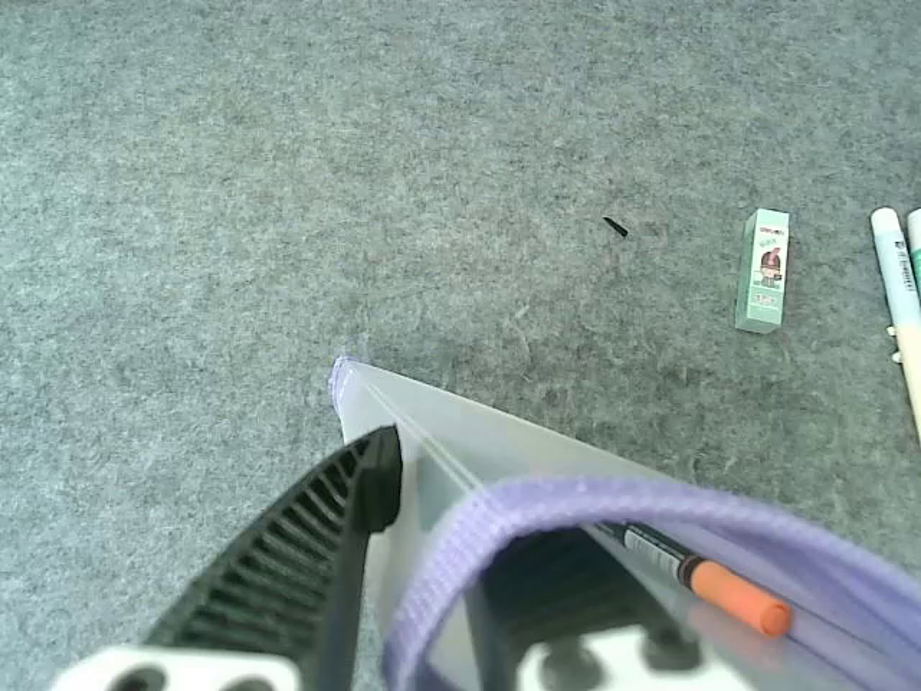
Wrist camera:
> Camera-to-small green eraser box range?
approximately 280 millimeters
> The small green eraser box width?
approximately 20 millimeters
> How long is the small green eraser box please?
approximately 52 millimeters
